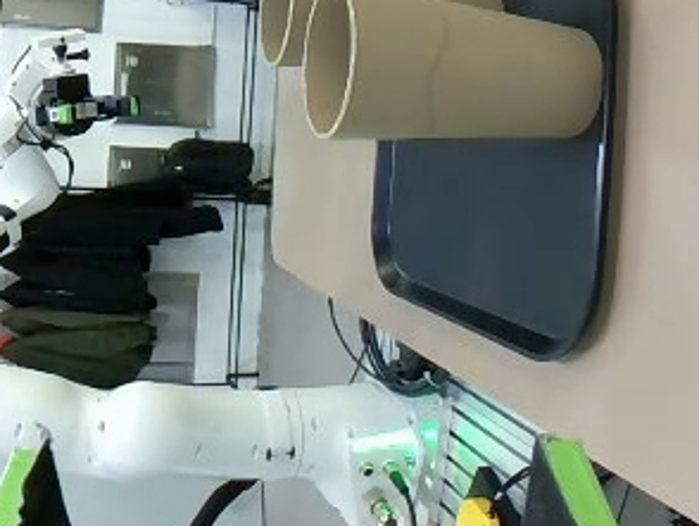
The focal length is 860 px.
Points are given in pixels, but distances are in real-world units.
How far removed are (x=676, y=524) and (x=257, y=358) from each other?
3.992 m

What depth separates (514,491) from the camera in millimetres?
833

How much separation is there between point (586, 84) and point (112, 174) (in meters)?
3.936

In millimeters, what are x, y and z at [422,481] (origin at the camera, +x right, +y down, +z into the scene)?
(87, 257, 993)

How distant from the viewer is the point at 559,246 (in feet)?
1.721

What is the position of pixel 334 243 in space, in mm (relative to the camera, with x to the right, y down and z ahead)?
(-16, -20, 937)

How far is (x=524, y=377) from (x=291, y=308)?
3.526m

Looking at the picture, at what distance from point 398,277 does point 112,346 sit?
3.416 metres

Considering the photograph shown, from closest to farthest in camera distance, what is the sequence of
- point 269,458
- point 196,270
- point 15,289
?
point 269,458
point 15,289
point 196,270

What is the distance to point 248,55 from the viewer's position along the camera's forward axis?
429.0cm

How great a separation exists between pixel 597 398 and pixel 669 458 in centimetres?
7.0

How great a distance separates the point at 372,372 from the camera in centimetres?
107.2

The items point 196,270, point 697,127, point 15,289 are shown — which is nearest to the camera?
point 697,127

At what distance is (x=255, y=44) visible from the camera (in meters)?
4.307

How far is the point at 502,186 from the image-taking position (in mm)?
593

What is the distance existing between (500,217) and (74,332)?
3.576 meters

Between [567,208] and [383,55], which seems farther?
[567,208]

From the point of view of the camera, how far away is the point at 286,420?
3.249 ft

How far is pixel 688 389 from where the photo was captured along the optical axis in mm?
411

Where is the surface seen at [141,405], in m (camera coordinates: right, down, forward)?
(-0.222, 0.155, 0.901)

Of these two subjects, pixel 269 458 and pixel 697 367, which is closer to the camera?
pixel 697 367

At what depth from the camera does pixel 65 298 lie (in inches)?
151.19

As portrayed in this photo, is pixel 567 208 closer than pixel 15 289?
Yes
